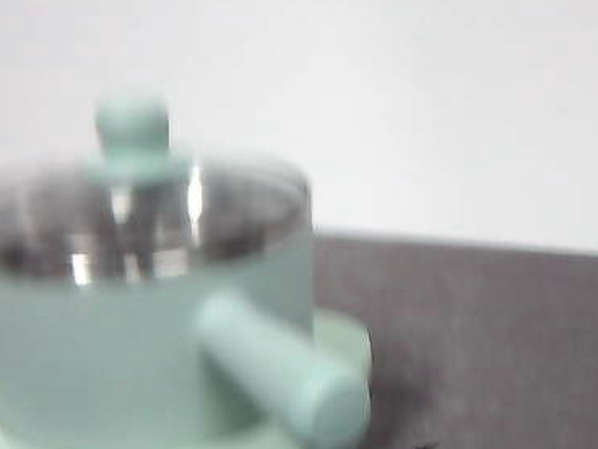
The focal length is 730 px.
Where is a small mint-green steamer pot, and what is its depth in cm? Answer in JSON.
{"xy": [135, 282], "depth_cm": 28.2}
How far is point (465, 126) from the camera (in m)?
0.713
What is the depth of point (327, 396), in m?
0.241
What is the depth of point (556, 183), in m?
0.710
